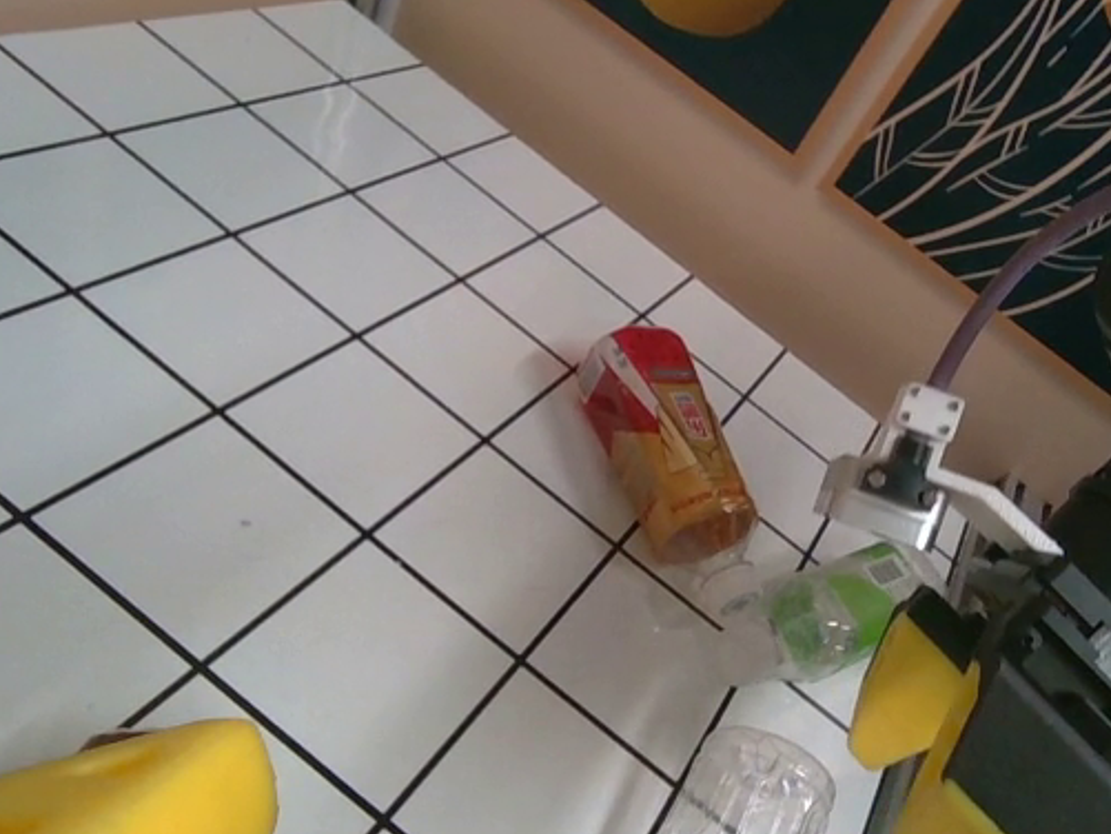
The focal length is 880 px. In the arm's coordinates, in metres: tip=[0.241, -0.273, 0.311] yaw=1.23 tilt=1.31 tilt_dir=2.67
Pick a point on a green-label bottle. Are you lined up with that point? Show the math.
Green-label bottle: at (839, 617)
Going straight down, the gripper lands: below the image
Offset right in the image ~ 0.209 m
Offset up in the image ~ 0.242 m
Image right, in the arm's axes = (cos(yaw), sin(yaw)) = (cos(1.23), sin(1.23)) = (0.334, 0.942)
Image up, in the arm's axes = (-sin(yaw), cos(yaw)) = (-0.942, 0.334)
Move = offset right * image right + offset up * image up = 0.209 * (0.334, 0.942) + 0.242 * (-0.942, 0.334) = (-0.158, 0.278) m
Target = tip + move = (0.241, -0.273) + (-0.158, 0.278) = (0.083, 0.005) m
Length of the move = sqrt((-0.158)**2 + 0.278**2) = 0.320 m
Lined up (within 0.02 m)? 0.320 >= 0.02, so no
